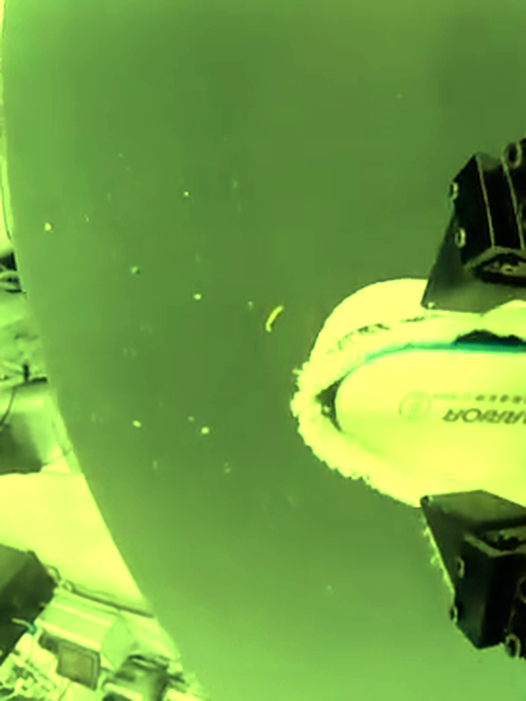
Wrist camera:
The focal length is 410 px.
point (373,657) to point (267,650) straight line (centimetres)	9.2
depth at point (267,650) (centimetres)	27.9
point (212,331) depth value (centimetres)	19.6
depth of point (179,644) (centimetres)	31.5
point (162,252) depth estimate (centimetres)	19.0
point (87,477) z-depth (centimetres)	25.7
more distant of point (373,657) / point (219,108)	point (373,657)
